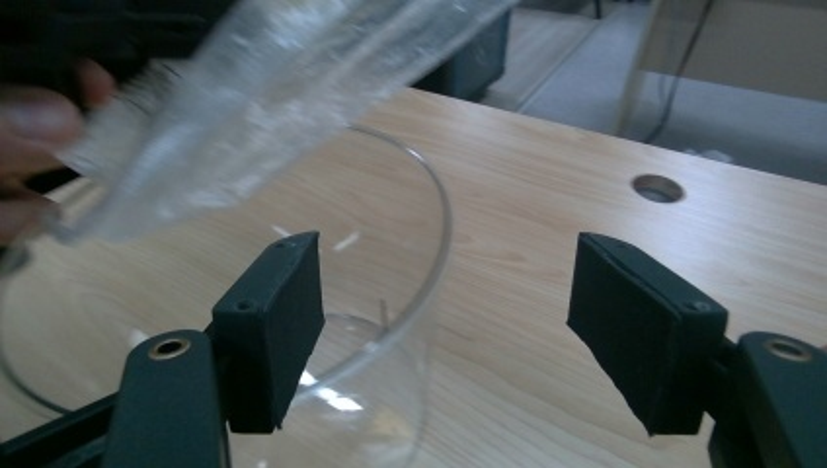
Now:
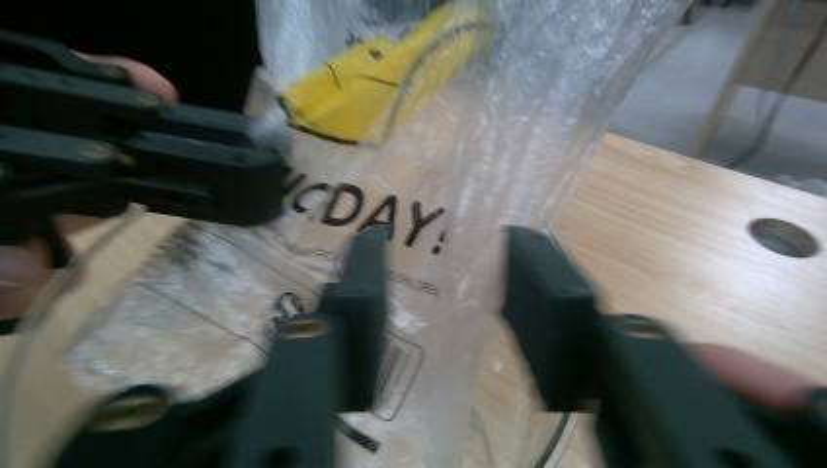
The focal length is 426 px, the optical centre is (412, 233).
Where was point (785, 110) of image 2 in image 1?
[680, 91]
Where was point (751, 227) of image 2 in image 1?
[633, 182]
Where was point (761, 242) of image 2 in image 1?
[640, 194]
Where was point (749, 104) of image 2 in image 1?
[654, 87]
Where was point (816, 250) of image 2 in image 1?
[681, 196]
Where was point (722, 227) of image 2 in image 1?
[611, 184]
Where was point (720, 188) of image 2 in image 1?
[610, 153]
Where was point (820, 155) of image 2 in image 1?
[715, 129]
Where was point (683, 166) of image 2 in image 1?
[580, 138]
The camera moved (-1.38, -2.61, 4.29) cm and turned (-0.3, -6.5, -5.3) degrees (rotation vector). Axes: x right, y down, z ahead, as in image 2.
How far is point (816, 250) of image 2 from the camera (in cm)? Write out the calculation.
Match in image 1: (681, 196)
Lens distortion: small
Corrected for the turn = (681, 196) rotated by (0.3, 6.5, 5.3) degrees = (757, 220)
Parallax in x = 757 - 816 = -59 px
Pixels from centre = 757 - 412 = 345 px
Depth = (focal length × move right - pixels from centre × move ahead) / parallax = (426 × (-1.38) - 345 × 4.29) / (-59) = (-587.88 - 1480.05) / (-59) = -2067.93 / (-59) = 35.0 cm
